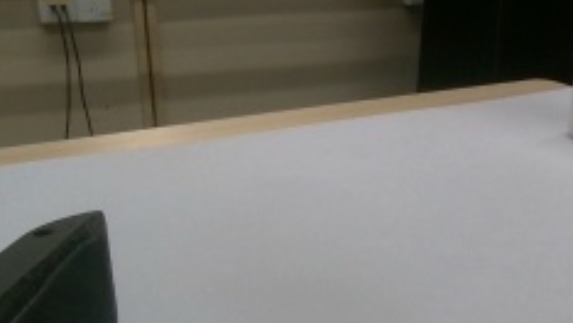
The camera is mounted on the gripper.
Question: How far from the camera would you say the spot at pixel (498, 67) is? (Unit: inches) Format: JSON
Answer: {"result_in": 60.8}

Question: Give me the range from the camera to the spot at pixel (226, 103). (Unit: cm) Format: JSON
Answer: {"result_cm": 167.6}

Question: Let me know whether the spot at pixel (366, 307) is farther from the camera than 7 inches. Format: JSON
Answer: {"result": true}

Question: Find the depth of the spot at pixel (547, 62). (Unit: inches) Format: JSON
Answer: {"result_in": 54.5}

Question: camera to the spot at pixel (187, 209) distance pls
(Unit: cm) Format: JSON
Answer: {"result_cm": 34.6}

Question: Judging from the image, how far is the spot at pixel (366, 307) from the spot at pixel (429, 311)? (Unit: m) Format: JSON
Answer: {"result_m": 0.032}

